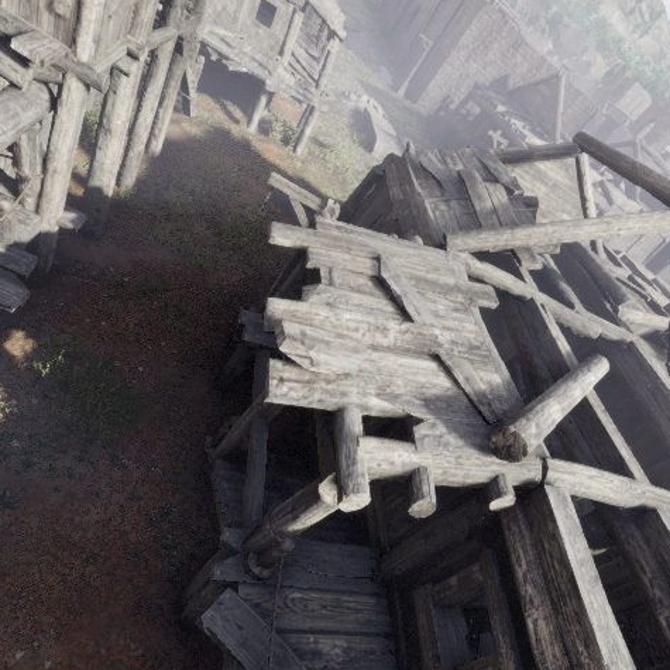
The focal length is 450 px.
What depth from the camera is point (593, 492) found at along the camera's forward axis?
5713 millimetres

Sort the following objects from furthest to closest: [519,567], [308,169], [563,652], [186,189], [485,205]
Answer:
[308,169], [186,189], [485,205], [519,567], [563,652]

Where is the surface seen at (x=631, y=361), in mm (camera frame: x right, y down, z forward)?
(7605, 682, 11090)

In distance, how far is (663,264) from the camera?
1389 inches

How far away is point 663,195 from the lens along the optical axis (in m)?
9.31

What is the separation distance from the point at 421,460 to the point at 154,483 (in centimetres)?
599

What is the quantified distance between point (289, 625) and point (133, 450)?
15.8 ft

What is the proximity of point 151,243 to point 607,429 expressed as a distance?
39.3 ft

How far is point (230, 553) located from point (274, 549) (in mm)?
767

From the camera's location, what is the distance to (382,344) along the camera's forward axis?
5.92m

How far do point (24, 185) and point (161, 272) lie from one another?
13.2 ft

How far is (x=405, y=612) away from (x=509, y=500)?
2.68 meters

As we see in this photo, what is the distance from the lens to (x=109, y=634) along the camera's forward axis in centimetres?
699

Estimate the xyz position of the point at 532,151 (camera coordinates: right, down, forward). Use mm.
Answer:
(5567, -5146, 12331)

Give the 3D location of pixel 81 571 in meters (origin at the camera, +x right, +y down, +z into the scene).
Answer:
(-3.95, 3.72, 7.35)

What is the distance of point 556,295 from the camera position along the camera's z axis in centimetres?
1120

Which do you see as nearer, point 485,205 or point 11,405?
point 11,405

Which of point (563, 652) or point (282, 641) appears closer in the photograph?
point (563, 652)

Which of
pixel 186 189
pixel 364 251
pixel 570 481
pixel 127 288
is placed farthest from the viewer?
pixel 186 189

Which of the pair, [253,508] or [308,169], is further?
[308,169]

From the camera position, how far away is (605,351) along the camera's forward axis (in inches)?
461

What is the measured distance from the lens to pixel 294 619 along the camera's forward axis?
19.4ft

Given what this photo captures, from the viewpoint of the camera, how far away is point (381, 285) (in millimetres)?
6933
